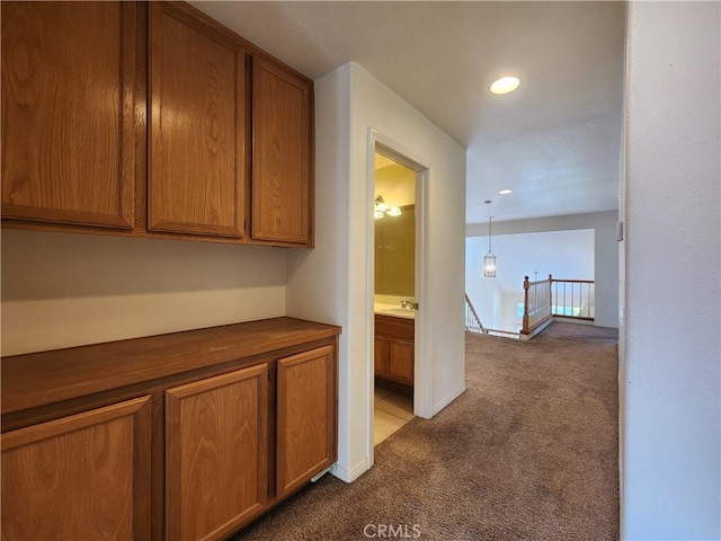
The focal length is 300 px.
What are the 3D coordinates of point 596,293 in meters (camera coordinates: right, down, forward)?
(4.75, 0.46, 6.05)

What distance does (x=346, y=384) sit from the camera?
1.75m

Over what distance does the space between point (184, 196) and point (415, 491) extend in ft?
6.38

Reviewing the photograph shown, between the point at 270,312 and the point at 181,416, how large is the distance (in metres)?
0.94

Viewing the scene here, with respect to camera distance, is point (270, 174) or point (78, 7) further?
point (270, 174)

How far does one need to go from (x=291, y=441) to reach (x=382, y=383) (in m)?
1.69

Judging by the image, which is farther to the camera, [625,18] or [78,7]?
[625,18]

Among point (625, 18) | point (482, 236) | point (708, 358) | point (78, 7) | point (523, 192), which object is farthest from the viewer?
point (482, 236)

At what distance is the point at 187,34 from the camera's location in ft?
4.50

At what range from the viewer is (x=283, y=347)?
1.48 meters

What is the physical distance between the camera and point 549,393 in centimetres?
302

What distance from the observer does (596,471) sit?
1853mm

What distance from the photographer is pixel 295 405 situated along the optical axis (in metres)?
1.55

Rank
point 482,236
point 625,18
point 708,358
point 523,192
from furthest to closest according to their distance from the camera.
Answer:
point 482,236 → point 523,192 → point 625,18 → point 708,358

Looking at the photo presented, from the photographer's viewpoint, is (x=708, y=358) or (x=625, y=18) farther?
(x=625, y=18)

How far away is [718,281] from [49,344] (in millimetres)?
2377

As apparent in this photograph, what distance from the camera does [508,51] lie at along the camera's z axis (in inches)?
63.9

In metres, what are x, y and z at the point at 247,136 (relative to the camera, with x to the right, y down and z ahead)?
(-0.60, -0.71, 1.60)

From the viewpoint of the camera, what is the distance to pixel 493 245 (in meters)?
9.32

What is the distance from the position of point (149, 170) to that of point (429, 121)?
6.53 feet

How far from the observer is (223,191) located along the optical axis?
1505 millimetres

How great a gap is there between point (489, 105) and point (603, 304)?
5807 millimetres

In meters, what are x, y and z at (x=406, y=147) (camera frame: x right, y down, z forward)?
(0.33, -0.88, 2.15)
